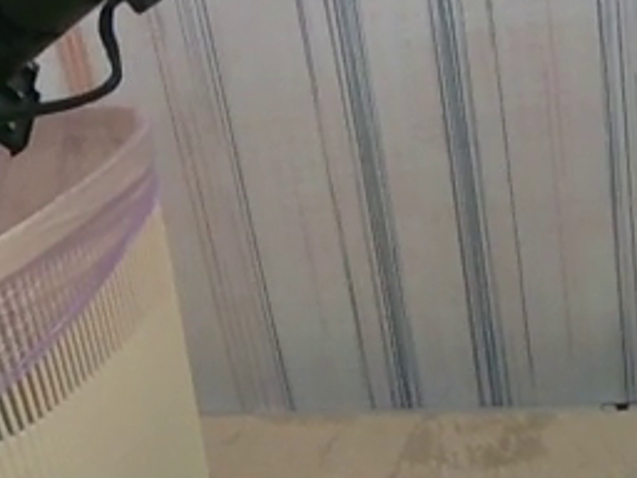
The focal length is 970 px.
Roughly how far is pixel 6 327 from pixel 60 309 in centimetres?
3.6

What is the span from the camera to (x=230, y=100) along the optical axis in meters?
0.764

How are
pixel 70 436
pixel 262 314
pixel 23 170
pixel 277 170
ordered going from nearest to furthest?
pixel 70 436 < pixel 23 170 < pixel 277 170 < pixel 262 314

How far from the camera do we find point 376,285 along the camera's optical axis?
2.663 feet

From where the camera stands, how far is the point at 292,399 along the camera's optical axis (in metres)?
0.880

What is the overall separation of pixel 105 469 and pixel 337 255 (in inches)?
12.44

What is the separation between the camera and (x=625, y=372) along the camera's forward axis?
803 mm

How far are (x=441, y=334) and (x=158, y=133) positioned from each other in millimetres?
288

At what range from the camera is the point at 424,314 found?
0.815m

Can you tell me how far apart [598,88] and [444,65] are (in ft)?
0.363

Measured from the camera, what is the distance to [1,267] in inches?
17.63

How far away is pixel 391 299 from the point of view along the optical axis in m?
0.815

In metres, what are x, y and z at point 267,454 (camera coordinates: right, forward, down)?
(-0.040, 0.757, 0.165)

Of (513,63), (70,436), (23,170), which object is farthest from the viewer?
(513,63)

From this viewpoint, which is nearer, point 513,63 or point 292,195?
point 513,63

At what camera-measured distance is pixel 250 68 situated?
74.8 centimetres

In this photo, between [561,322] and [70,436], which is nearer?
[70,436]

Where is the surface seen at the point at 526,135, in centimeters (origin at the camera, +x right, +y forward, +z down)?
(15.3, 73.0, -7.7)

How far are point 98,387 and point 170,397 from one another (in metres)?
0.080

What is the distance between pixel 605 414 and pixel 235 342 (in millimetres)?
315

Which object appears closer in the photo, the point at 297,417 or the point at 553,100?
the point at 553,100

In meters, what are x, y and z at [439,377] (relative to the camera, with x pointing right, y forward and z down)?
(0.101, 0.839, 0.116)

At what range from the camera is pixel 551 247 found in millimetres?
767
